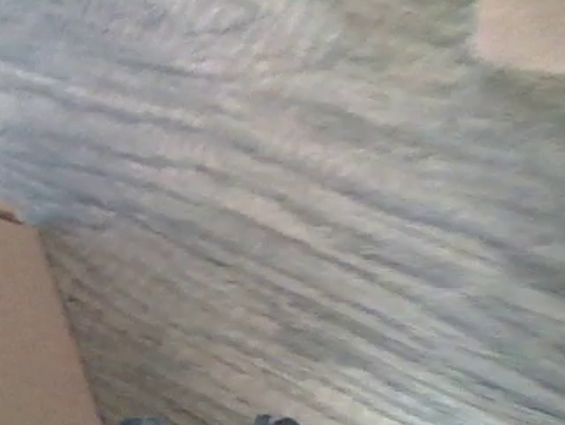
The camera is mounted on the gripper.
Work out how far point (x=228, y=397) is from the camera's viewpoint. (Unit: inches) Answer in JSON.
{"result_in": 7.3}

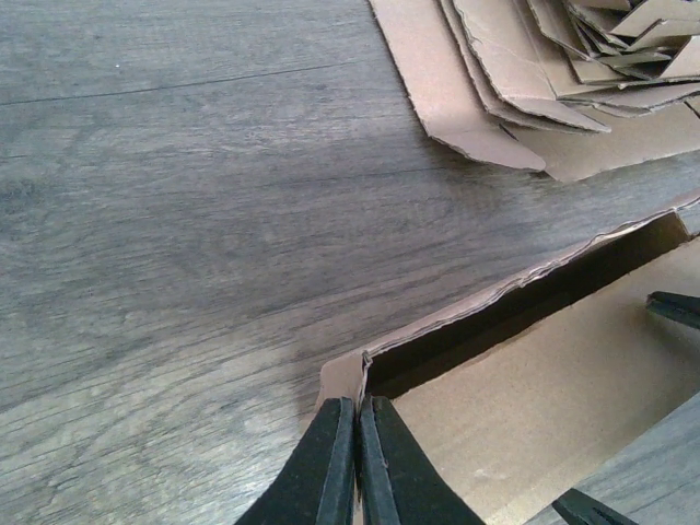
Work out how far point (x=53, y=101) is from the camera's viewpoint. (Unit: inches) Answer in JSON.
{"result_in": 8.6}

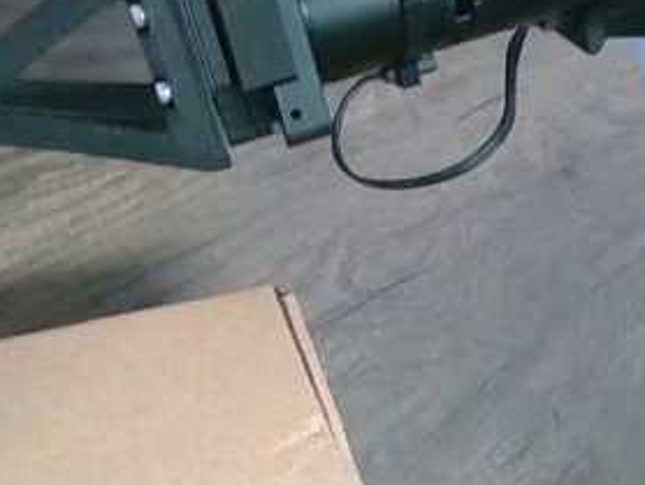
Work out how far point (x=242, y=414) is from the camera's viewpoint. (Unit: inches) Answer in JSON.
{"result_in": 10.1}

